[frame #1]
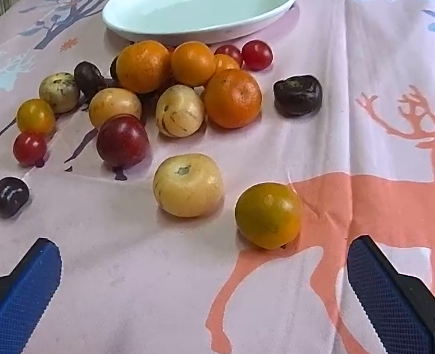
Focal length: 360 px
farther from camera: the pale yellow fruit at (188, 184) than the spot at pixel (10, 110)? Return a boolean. False
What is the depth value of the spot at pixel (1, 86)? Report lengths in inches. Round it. Approximately 15 inches
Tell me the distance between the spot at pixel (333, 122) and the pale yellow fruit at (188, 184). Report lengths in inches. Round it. Approximately 5 inches
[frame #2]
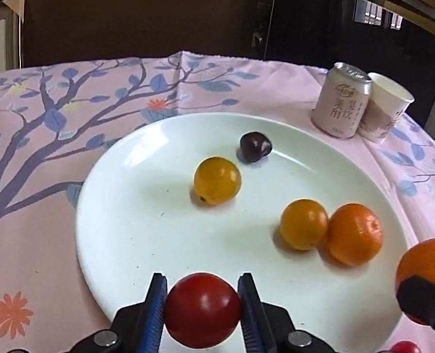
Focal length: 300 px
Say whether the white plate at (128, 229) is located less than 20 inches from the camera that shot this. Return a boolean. True
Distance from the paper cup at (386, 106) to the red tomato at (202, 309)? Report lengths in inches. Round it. Approximately 15 inches
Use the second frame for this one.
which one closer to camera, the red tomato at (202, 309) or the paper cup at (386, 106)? The red tomato
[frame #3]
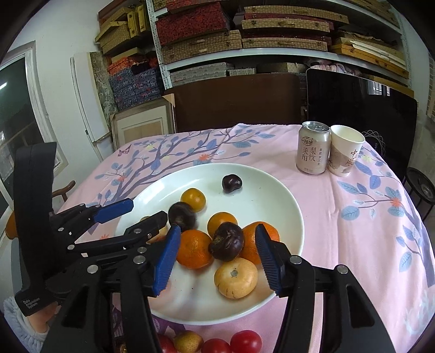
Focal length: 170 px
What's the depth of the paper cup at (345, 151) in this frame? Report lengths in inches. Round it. Approximately 9 inches
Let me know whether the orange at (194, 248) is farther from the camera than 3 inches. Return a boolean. True
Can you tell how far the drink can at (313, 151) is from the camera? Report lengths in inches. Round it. Approximately 10 inches
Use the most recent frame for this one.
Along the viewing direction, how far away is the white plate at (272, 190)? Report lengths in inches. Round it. Approximately 10 inches
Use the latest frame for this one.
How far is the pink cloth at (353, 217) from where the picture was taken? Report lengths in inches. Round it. Approximately 7 inches
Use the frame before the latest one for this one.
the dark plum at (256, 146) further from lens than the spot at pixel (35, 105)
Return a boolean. False
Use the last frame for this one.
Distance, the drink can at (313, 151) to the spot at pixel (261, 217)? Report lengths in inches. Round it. Approximately 6 inches
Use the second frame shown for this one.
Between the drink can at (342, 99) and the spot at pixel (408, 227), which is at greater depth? The drink can at (342, 99)
